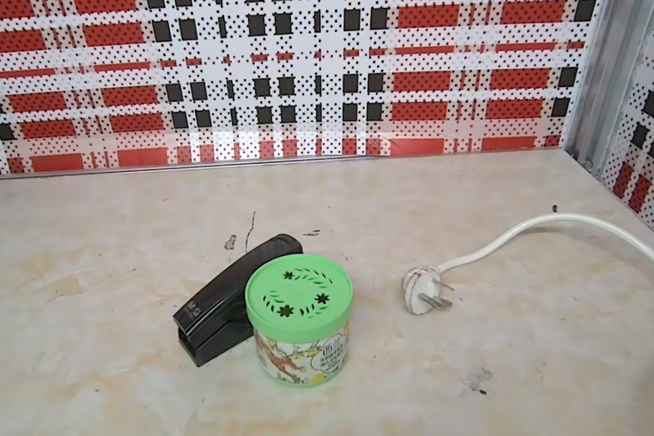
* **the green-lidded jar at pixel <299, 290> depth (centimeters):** 28.7
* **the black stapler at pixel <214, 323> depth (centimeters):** 30.1
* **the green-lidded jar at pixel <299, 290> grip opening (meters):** 0.059
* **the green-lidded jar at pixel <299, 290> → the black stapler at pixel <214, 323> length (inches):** 2.4
